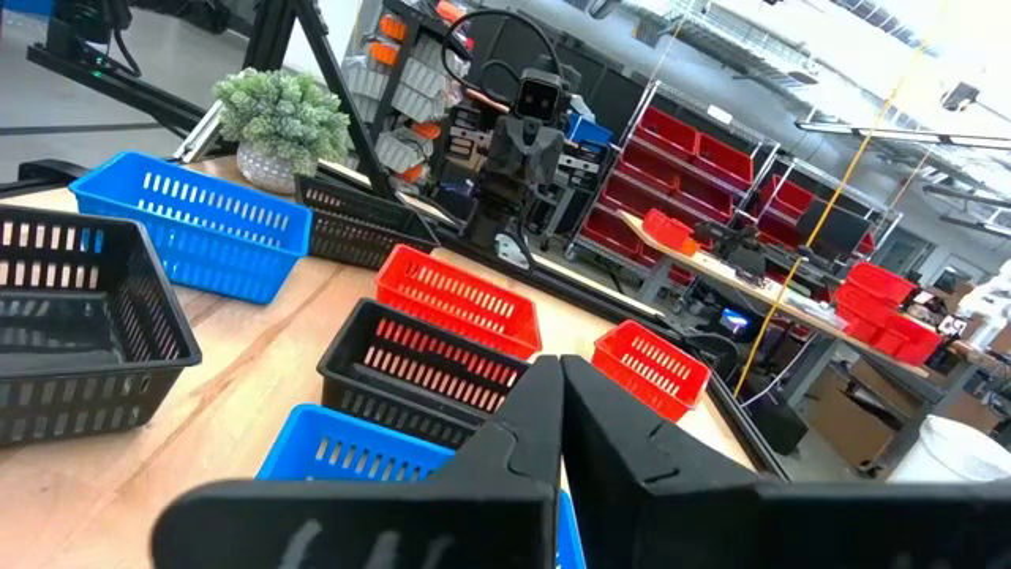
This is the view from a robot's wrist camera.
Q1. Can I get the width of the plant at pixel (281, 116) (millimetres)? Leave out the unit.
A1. 105

